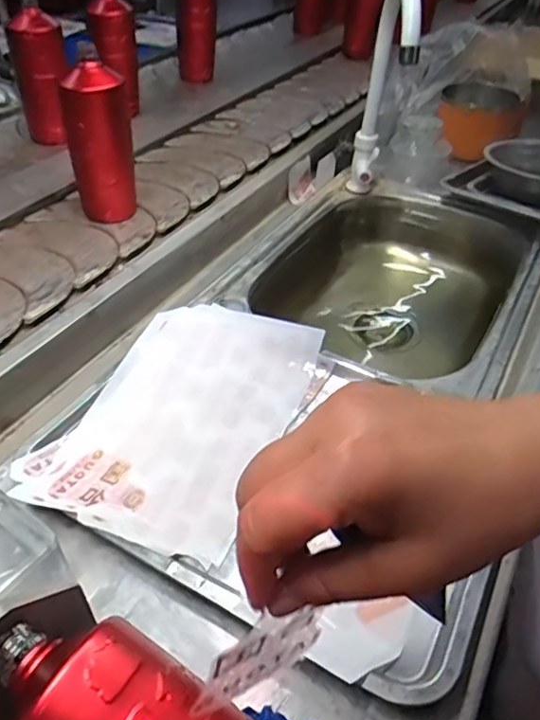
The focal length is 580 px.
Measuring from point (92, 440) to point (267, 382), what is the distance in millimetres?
183

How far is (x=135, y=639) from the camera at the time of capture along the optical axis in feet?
0.958

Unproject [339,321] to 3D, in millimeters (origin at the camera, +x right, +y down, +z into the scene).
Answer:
(97, -54, 813)

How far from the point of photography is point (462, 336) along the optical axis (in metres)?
0.954

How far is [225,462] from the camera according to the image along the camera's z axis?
53.3 cm

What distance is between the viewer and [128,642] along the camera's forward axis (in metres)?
0.285

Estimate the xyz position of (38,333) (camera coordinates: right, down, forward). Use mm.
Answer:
(-244, -27, 604)

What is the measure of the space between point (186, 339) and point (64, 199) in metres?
0.357

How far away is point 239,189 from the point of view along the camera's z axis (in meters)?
0.874

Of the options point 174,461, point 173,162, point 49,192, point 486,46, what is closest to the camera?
point 174,461

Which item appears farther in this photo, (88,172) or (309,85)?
(309,85)

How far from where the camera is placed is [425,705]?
1.227 ft

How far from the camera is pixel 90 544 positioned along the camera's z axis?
45.8cm

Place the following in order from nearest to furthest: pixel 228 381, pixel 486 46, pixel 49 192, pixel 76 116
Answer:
pixel 228 381 < pixel 76 116 < pixel 49 192 < pixel 486 46

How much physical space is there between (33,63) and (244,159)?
1.174 ft

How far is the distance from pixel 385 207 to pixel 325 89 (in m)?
0.409

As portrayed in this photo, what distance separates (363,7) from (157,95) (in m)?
0.550

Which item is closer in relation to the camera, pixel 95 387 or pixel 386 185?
pixel 95 387

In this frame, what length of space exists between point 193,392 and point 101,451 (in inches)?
4.36

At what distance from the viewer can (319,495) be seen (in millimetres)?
196

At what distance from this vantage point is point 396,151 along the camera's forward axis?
0.969m

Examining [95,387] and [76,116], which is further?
[76,116]

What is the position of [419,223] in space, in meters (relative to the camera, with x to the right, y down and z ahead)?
(0.243, -0.223, 0.948)
